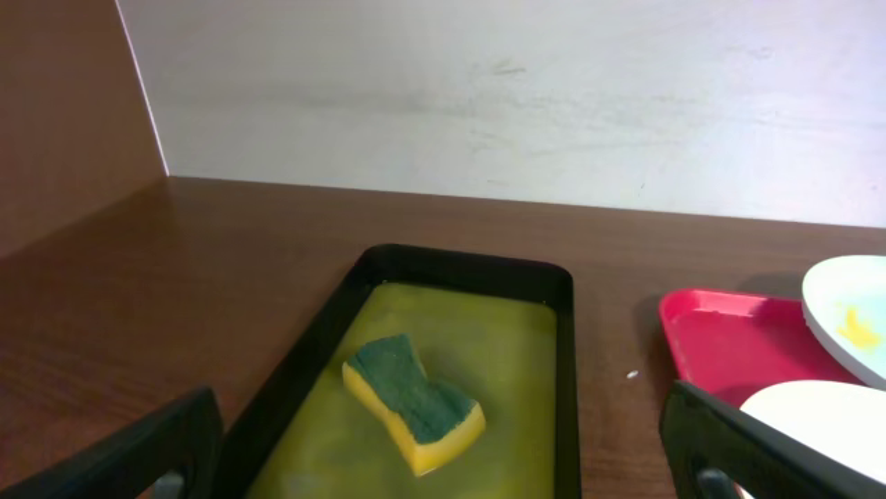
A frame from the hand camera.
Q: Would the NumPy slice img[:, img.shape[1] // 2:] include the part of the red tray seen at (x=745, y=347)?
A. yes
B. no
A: A
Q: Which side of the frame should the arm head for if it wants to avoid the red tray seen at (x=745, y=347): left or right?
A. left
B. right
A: A
